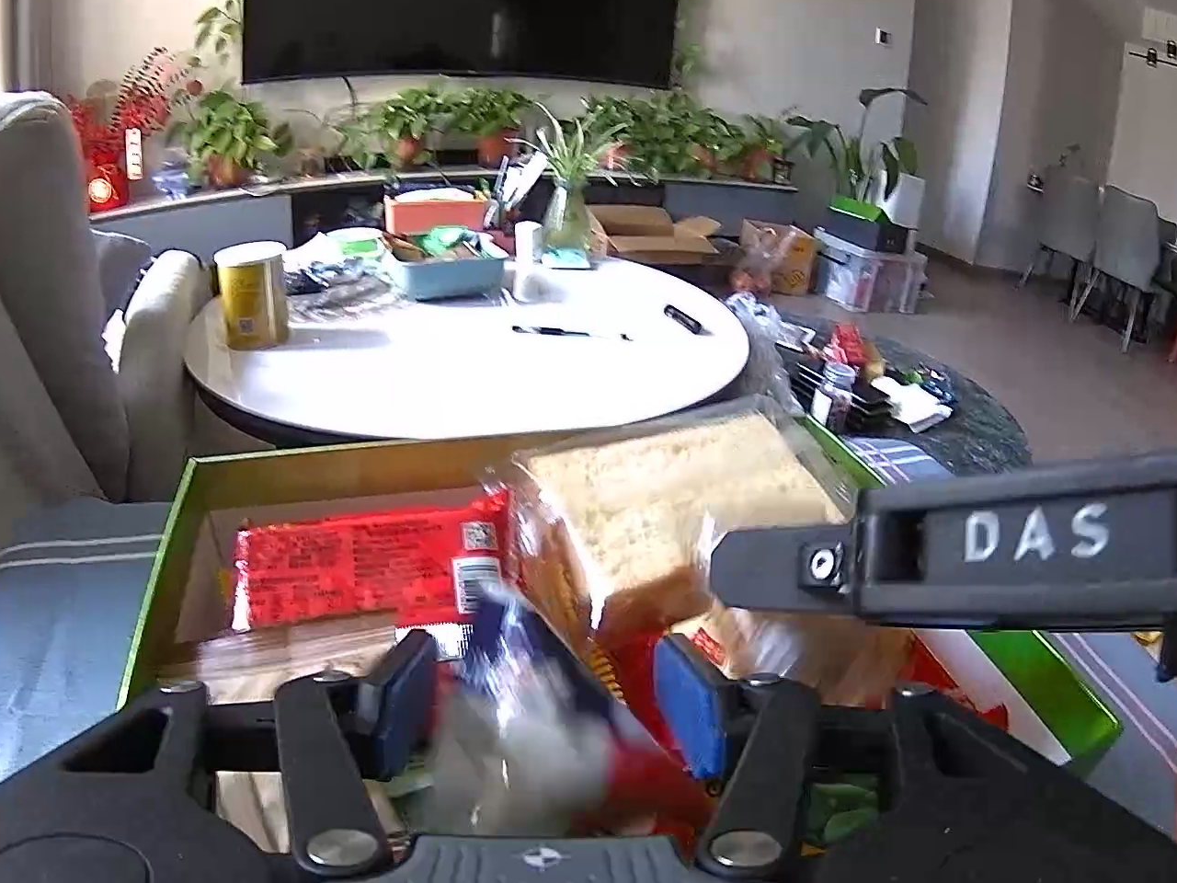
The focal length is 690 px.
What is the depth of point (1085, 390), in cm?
211.5
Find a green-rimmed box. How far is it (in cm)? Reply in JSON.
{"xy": [168, 555], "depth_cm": 19.6}
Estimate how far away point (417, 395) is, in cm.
65.9
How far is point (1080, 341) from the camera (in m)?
2.659
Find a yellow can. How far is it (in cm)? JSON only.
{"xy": [251, 298], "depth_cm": 71.8}
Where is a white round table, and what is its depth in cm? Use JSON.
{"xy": [469, 369], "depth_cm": 71.3}
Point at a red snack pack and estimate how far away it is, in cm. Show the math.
Location: (359, 569)
Endpoints: (236, 590), (502, 551)
Span in the image = √((502 - 236)² + (590 - 551)²) = 269 px
True span ≈ 8.1 cm
Distance = focal length · true span / span in the image = 690 · 8.1 / 269 = 20.8 cm
